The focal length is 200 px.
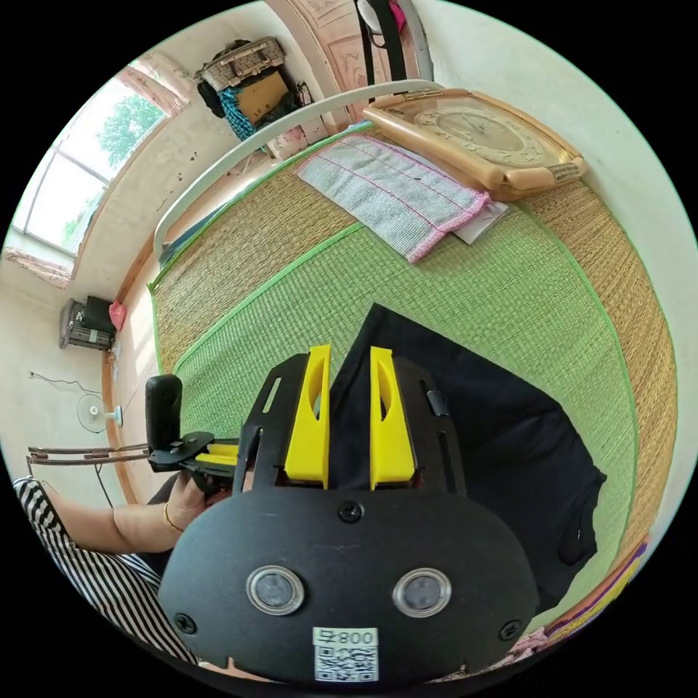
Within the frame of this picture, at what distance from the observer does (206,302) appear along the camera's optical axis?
36.9 centimetres

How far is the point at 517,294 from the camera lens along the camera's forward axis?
0.227 m

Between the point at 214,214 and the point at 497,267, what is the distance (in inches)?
26.34

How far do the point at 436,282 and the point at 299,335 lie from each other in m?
0.215

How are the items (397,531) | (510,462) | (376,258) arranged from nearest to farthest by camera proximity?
(397,531) < (510,462) < (376,258)

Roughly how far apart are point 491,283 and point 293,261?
0.318 metres

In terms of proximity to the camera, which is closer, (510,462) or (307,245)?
(510,462)

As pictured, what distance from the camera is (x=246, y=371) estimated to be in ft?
1.051

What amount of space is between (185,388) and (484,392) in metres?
0.540

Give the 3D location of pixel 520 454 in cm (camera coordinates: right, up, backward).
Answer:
(22.3, -13.1, -19.4)

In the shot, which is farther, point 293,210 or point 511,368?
point 293,210

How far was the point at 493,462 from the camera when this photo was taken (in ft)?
0.676

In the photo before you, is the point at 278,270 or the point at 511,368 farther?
the point at 278,270

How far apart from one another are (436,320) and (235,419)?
361mm

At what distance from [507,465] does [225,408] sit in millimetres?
454

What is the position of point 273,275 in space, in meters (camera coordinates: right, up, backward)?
(-0.141, 0.141, -0.333)

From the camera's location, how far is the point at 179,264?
0.419 m

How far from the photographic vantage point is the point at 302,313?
309 millimetres

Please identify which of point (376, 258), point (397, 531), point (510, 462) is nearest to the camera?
point (397, 531)

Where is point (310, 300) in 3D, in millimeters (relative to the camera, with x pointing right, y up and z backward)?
(-64, 84, -308)

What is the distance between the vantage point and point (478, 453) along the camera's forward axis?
0.214 metres

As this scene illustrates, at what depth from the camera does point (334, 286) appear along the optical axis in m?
0.300

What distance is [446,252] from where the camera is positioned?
26.0 centimetres
